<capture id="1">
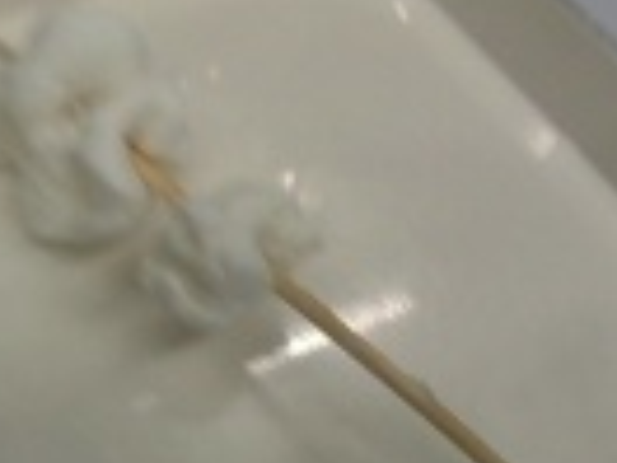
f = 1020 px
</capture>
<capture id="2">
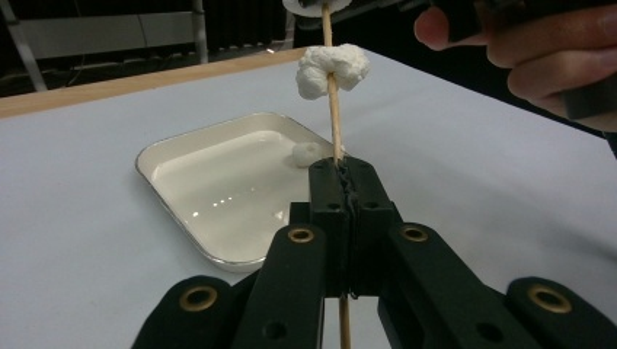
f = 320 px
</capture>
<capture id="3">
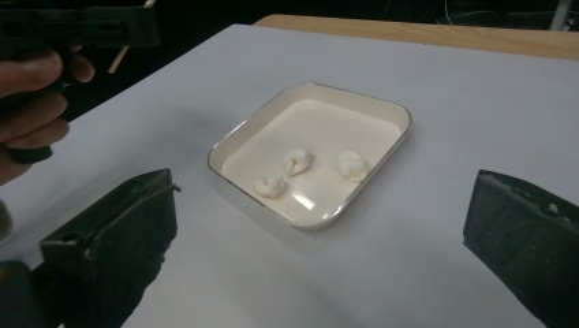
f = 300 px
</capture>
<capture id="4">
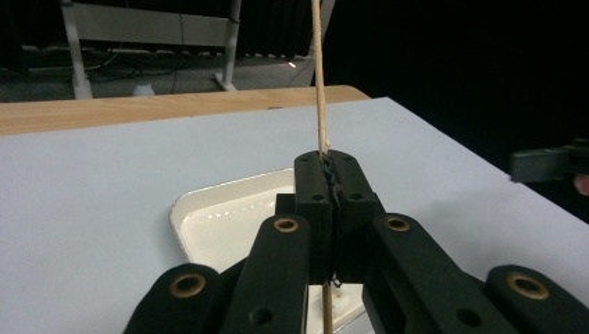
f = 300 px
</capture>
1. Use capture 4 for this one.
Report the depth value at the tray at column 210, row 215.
261 mm
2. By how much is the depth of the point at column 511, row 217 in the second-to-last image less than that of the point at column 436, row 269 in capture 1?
104 mm
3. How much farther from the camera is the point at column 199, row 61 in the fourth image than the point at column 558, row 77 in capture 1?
1860 mm
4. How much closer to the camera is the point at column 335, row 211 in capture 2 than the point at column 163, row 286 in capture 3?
141 mm
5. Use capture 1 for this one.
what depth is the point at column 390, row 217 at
176 mm
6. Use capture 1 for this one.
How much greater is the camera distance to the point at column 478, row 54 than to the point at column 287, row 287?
43 mm
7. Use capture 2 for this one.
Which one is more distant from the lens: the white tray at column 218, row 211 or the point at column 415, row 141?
The point at column 415, row 141
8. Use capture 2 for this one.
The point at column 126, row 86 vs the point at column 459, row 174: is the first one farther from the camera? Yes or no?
Yes
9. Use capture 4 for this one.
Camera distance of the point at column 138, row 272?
209 mm
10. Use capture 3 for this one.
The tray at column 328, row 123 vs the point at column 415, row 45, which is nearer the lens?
The tray at column 328, row 123
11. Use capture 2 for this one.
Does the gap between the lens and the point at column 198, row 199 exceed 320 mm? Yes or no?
No
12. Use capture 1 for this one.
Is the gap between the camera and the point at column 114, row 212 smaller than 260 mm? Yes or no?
Yes
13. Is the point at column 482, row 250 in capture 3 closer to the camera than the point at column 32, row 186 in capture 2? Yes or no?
Yes
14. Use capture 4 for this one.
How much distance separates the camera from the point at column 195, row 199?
255 mm
